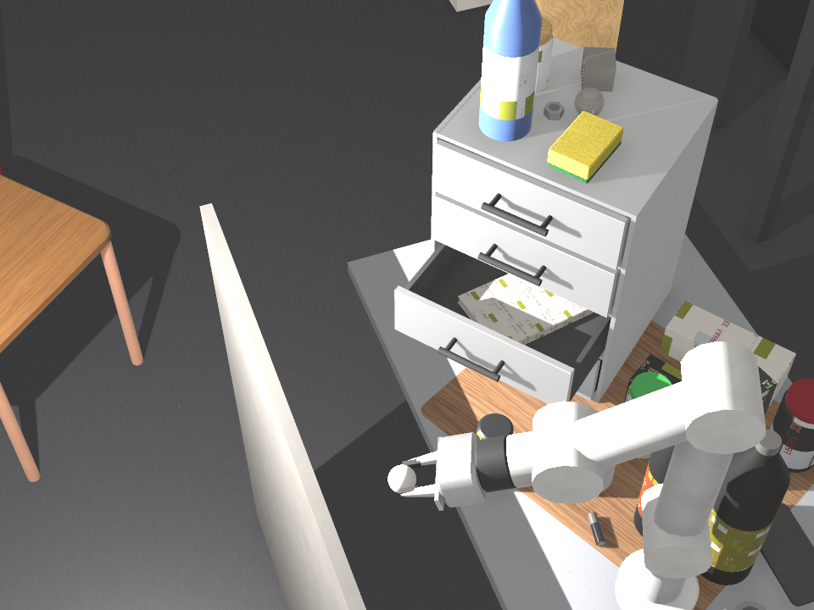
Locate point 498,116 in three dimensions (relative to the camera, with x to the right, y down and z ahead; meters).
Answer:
(0.127, -0.264, 1.705)

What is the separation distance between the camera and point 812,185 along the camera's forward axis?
3.363 m

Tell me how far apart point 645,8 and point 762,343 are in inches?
85.72

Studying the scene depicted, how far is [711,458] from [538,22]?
23.98 inches

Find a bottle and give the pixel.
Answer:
[746,509]

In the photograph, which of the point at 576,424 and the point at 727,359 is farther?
the point at 576,424

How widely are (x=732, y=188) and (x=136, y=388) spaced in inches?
66.34

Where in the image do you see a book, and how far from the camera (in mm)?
[519,308], 1926 mm

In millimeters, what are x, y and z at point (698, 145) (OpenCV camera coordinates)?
(431, -236, 1804)

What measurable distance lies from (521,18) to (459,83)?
6.825 feet

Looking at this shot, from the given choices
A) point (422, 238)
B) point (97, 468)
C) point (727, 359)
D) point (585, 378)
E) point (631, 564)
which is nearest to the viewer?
point (727, 359)

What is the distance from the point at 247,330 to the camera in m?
1.791

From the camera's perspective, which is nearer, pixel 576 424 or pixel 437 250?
pixel 576 424

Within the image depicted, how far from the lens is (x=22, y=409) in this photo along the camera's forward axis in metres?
2.881

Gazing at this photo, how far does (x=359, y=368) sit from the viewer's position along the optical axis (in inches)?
116.51

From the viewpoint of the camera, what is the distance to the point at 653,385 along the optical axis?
1.812 meters

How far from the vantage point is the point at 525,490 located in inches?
73.38

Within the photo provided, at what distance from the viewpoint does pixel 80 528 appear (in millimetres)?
2677

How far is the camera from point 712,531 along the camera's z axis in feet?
5.538
